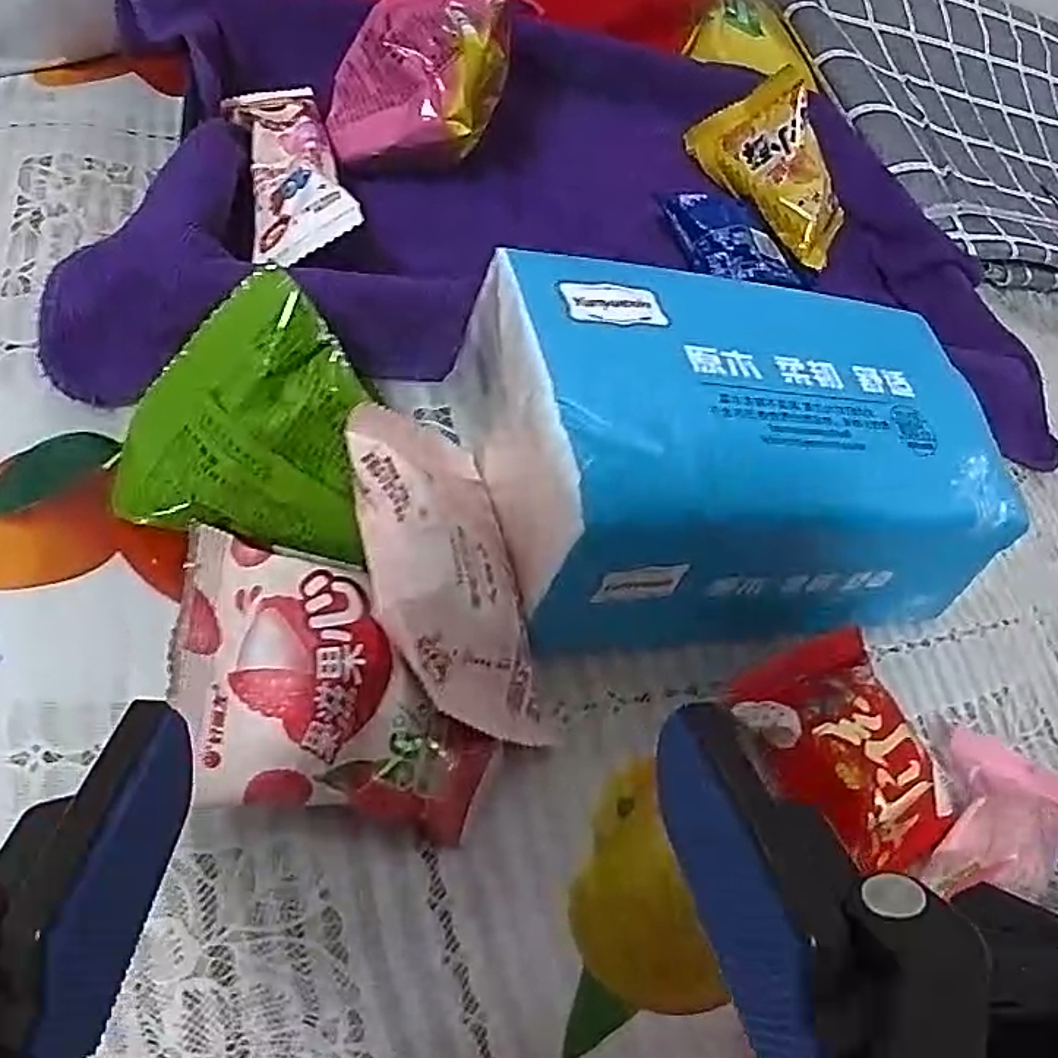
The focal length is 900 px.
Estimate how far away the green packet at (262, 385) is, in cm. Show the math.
True size ≈ 6.2 cm
Opposite edges: (232, 536), (285, 272)
Size in pixels = √((285 - 232)² + (536 - 272)²) = 269 px
Depth = focal length · true size / size in pixels = 900 · 6.2 / 269 = 20.7 cm
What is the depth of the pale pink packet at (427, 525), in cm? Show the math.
True size ≈ 7.2 cm
Opposite edges: (398, 411), (480, 732)
Size in pixels = √((480 - 398)² + (732 - 411)²) = 331 px
Depth = focal length · true size / size in pixels = 900 · 7.2 / 331 = 19.6 cm
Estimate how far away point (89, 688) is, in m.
0.19
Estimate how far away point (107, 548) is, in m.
0.21
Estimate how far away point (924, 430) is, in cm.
22.1
